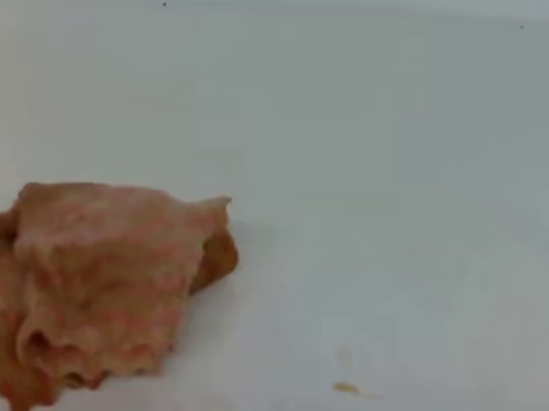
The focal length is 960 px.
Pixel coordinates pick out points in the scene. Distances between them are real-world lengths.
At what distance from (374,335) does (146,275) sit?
0.078 m

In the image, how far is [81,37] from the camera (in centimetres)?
45.1

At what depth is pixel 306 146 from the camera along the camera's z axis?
0.393 m

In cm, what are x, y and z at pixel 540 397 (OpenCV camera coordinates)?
(8.3, 6.0, 29.9)

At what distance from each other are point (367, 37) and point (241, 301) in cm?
18.6

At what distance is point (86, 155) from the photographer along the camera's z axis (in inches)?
15.03

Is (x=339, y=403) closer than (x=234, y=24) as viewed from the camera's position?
Yes

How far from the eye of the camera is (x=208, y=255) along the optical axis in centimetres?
32.4

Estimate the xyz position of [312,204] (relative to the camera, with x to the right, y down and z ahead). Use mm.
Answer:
(14, 0, 366)

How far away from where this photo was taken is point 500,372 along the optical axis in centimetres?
30.6

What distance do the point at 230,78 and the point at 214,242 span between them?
0.126m

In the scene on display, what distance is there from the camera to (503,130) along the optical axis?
0.408 m

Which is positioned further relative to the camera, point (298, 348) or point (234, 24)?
point (234, 24)

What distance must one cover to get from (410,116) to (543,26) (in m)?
0.109

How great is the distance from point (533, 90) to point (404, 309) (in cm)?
15.5

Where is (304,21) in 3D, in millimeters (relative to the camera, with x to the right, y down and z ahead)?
(15, -90, 471)

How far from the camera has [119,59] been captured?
1.439 ft

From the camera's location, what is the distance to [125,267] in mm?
296

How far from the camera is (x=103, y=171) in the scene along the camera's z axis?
1.229 feet

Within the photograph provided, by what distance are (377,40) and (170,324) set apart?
0.705 feet
